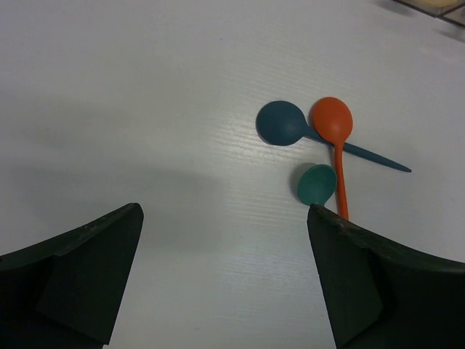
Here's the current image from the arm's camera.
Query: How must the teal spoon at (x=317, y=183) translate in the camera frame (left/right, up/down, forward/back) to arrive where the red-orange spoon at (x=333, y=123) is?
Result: Right by 15 mm; up by 57 mm; back by 2 mm
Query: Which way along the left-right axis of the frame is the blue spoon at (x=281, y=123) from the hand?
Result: Right
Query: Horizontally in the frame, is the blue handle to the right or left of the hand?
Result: Right
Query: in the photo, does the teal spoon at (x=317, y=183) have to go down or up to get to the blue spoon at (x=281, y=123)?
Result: Up
